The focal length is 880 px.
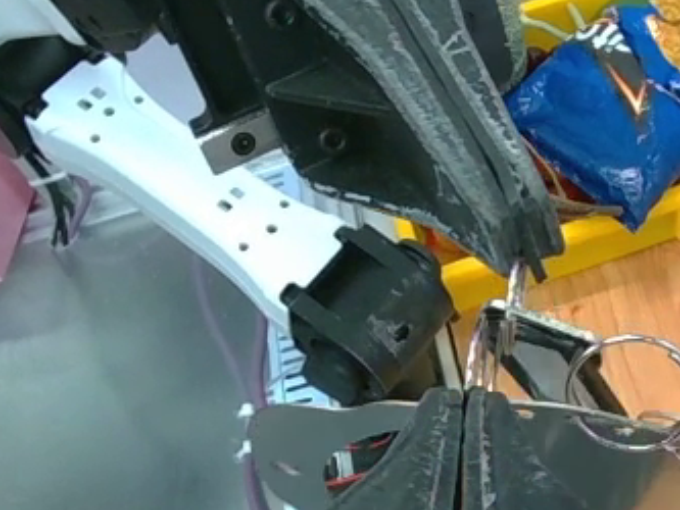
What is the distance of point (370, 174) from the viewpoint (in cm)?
19.7

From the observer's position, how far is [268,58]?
0.638 ft

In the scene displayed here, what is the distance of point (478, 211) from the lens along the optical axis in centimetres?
14.4

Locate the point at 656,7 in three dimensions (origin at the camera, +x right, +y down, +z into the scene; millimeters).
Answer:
(230, -180, 620)

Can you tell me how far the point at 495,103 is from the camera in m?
0.15

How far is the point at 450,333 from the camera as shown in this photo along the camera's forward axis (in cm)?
60.8

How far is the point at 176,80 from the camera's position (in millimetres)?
755

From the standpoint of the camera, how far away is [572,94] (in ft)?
1.93

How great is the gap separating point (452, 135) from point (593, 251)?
1.553 feet

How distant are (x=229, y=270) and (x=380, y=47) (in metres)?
0.35

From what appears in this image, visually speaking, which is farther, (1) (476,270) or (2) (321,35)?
(1) (476,270)

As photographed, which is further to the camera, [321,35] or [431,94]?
[321,35]

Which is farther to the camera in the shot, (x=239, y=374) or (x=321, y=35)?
(x=239, y=374)

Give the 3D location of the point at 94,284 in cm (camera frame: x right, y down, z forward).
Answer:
(-19.4, 2.5, 74.3)

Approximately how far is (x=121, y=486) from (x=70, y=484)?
0.129ft

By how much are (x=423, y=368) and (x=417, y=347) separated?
6.1 centimetres

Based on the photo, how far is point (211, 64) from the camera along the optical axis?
0.21 meters

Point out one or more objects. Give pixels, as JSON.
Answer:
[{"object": "small silver ring", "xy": [634, 388]}]
